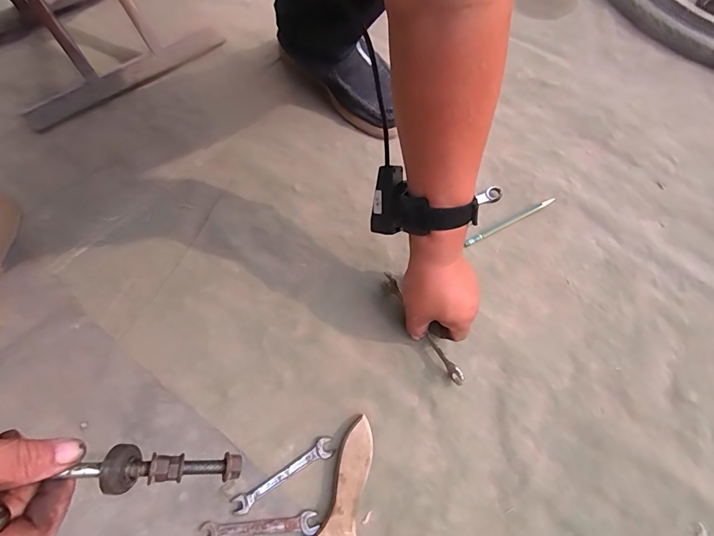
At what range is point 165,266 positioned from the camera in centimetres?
53.8

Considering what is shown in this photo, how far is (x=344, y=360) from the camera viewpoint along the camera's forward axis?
0.48 m

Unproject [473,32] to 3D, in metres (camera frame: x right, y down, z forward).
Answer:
(0.079, -0.157, 0.265)

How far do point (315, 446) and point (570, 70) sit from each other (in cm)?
70.7

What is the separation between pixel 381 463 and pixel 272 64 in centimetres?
63.4

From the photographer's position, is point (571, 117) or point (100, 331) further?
point (571, 117)

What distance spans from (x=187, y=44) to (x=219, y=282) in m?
0.46

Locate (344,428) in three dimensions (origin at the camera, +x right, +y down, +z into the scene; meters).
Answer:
(-0.013, 0.183, 0.442)

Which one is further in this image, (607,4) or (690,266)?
(607,4)

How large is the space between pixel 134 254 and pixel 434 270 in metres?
0.41

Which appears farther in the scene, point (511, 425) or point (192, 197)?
point (192, 197)

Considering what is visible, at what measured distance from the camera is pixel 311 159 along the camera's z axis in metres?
0.60

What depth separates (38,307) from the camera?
509mm

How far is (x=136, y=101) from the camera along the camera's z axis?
0.66 m

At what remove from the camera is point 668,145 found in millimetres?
591

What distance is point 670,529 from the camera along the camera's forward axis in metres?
0.39

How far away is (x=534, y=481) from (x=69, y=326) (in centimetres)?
57.8

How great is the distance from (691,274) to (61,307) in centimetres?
81.6

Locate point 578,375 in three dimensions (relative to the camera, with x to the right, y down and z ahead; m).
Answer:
(0.268, 0.129, 0.457)

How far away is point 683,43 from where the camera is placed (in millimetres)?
657

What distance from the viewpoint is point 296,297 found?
0.51 metres

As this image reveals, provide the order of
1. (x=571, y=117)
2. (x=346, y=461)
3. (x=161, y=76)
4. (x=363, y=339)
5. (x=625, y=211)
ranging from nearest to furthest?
(x=346, y=461) < (x=363, y=339) < (x=625, y=211) < (x=571, y=117) < (x=161, y=76)

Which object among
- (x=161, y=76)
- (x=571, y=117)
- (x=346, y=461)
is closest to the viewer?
(x=346, y=461)
